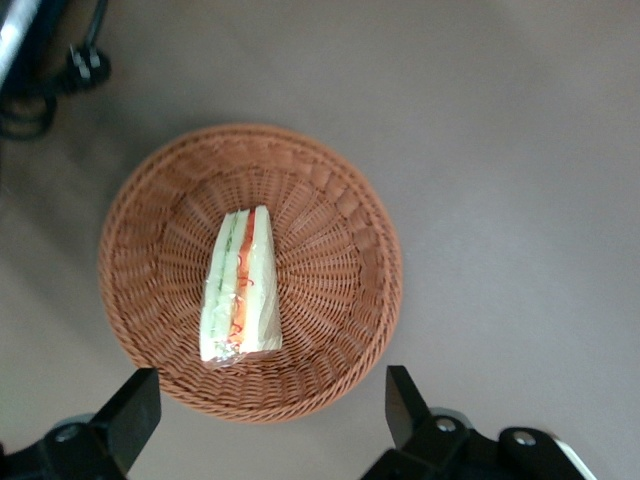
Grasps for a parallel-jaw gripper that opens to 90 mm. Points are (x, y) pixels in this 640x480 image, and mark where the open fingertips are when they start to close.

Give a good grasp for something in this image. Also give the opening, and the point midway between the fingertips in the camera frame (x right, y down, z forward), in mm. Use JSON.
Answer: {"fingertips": [[183, 316], [282, 307]], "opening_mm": 86, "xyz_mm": [-77, 57, 330]}

